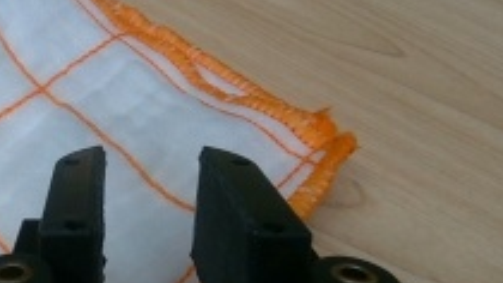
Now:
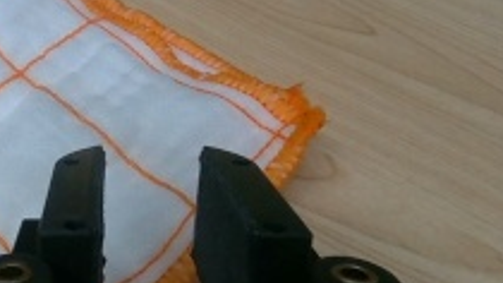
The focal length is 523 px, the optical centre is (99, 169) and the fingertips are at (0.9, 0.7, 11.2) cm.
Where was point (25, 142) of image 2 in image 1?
[46, 161]
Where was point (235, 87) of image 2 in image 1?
[263, 111]
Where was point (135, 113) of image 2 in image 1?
[160, 135]
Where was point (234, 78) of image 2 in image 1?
[261, 101]
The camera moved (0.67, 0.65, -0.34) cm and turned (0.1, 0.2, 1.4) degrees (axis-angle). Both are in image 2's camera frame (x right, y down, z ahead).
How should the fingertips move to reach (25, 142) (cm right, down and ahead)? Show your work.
In image 1: (46, 161)
Lens distortion: small
Without the rotation = (46, 161) rotated by (-0.1, -0.2, -1.4) degrees = (44, 163)
Parallax in y = 163 - 142 = 21 px
Pixels from centre = 163 - 169 = -6 px
Depth = (focal length * move down - pixels from centre * move ahead) / parallax = (523 * 0.65 - (-6) * (-0.34)) / 21 = (339.95 - 2.04) / 21 = 337.91 / 21 = 16.1 cm
Right of the camera = (x - centre x) * depth / focal length = (25 - 99) * 16.1 / 523 = -2.3 cm
Down from the camera = (y - centre y) * depth / focal length = (142 - 169) * 16.1 / 523 = -0.8 cm
Offset = (right, down, depth) - fingertips = (-2.3, -0.8, 16.1) - (0.9, 0.7, 11.2) = (-3.2, -1.5, 4.9) cm
Between the fingers? no
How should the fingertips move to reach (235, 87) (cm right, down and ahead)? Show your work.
In image 1: (263, 111)
Lens distortion: small
Without the rotation = (263, 111) rotated by (-0.1, -0.2, -1.4) degrees = (260, 108)
Parallax in x = 260 - 235 = 25 px
Pixels from centre = 260 - 99 = 161 px
Depth = (focal length * move right - pixels from centre * move ahead) / parallax = (523 * 0.67 - 161 * (-0.34)) / 25 = (350.41 - (-54.74)) / 25 = 405.15 / 25 = 16.2 cm
Right of the camera = (x - centre x) * depth / focal length = (235 - 99) * 16.2 / 523 = 4.2 cm
Down from the camera = (y - centre y) * depth / focal length = (87 - 169) * 16.2 / 523 = -2.5 cm
Offset = (right, down, depth) - fingertips = (4.2, -2.5, 16.2) - (0.9, 0.7, 11.2) = (3.3, -3.2, 5.0) cm
Between the fingers? no
